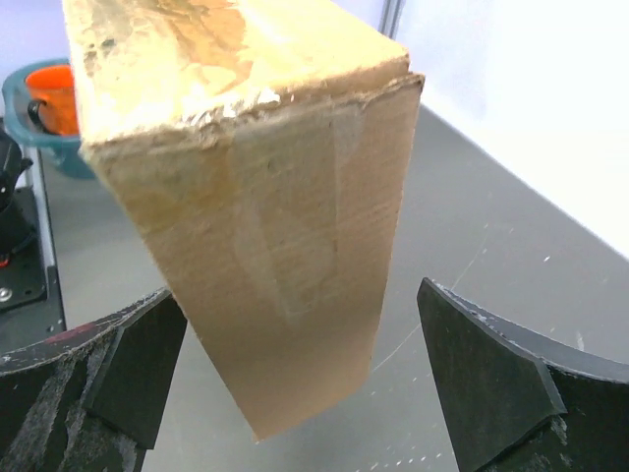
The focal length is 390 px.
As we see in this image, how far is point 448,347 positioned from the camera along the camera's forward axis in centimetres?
11.9

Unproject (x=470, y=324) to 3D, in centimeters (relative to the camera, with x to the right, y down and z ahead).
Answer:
(4.4, 2.4, 10.7)

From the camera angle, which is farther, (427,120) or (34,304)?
(427,120)

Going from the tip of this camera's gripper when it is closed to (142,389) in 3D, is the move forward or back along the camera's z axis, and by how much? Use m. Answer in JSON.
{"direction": "back", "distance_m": 0.044}

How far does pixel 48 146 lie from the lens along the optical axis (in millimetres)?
477

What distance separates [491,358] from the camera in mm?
94

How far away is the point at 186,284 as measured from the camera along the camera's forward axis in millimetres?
86

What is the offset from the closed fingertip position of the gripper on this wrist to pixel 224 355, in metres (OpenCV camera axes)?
(-0.024, 0.015, -0.033)

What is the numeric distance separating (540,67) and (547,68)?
1.3 centimetres

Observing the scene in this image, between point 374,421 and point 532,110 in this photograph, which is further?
point 532,110

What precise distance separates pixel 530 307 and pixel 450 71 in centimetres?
51.0

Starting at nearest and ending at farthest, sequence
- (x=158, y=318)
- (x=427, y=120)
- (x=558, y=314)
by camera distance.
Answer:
(x=158, y=318)
(x=558, y=314)
(x=427, y=120)

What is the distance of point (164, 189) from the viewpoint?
0.066 metres

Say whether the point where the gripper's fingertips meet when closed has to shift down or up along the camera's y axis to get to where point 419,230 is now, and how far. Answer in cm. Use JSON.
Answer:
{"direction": "up", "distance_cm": 3.3}

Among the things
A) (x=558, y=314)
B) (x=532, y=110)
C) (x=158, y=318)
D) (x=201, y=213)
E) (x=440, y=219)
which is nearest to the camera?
(x=201, y=213)

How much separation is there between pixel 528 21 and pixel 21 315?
0.804 metres

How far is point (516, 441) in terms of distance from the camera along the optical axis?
81 millimetres

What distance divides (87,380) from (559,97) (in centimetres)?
72.1

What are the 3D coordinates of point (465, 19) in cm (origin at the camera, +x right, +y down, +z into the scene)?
(27.8, -40.5, 70.1)

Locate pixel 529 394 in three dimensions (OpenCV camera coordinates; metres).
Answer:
(0.044, 0.032, 0.078)

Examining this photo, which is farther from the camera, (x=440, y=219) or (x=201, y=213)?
(x=440, y=219)

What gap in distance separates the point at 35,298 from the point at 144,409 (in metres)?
0.389

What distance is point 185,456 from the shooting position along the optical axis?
32.7 centimetres

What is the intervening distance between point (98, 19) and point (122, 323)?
0.073 meters

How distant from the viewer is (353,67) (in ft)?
0.225

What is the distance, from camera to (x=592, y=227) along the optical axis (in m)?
0.591

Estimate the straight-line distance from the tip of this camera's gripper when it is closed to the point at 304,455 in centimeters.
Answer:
25.4
